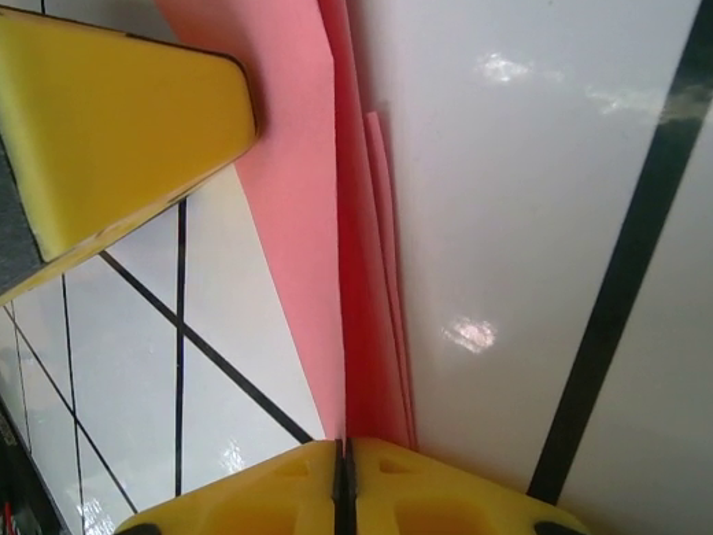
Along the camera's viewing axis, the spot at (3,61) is 7 cm out.
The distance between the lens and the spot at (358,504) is 7 cm.
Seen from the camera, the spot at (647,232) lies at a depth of 6 cm.
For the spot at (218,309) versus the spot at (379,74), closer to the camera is the spot at (379,74).
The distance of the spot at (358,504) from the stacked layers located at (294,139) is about 6 cm.
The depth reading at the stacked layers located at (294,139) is 9 cm.
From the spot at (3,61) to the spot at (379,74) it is 5 cm.
